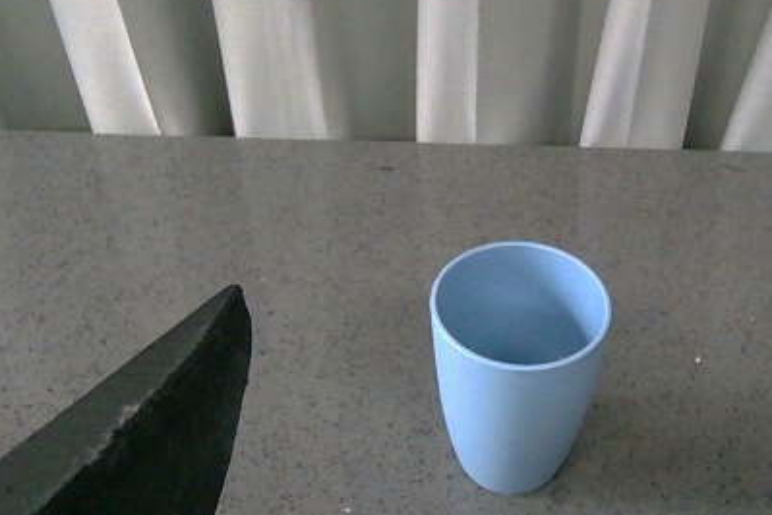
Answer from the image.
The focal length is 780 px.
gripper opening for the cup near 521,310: 6.8cm
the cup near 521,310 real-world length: 11.8cm
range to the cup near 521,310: 38.4cm
